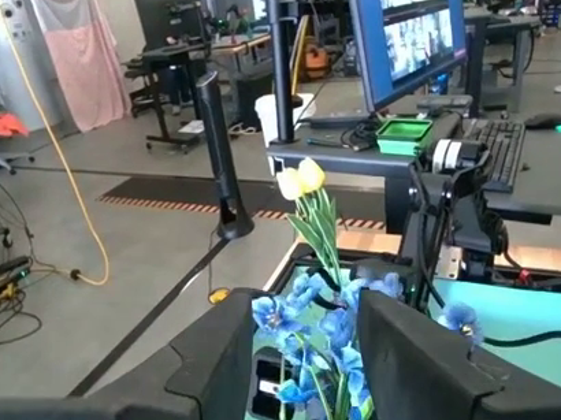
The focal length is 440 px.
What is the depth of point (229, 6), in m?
5.338
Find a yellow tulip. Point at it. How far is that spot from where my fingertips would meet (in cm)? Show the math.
Where the fingertips would meet: at (307, 307), depth ≈ 11.0 cm
Yellow tulip: at (312, 175), depth ≈ 63.5 cm
Ahead = object depth - fingertip depth = 63.5 - 11.0 = 52.5 cm
Right of the fingertips ≈ 5.6 cm
Down from the fingertips ≈ -9.7 cm
Straight-line distance = √(ahead² + right² + down²) = √(52.5² + 5.6² + (-9.7)²) = 53.7 cm
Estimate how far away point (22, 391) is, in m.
1.985
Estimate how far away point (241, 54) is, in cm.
498.6
